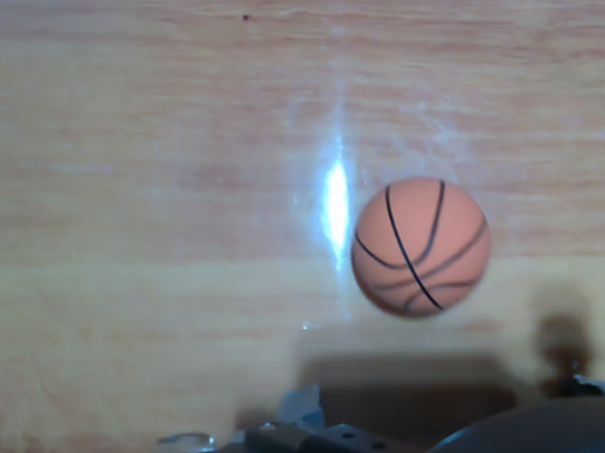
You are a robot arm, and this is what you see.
Question: How wide does the hand have to open to take the basketball? Measure in cm. Number only.
Answer: 5.6

Question: Range to the basketball? Measure in cm. Number only.
Answer: 25.1

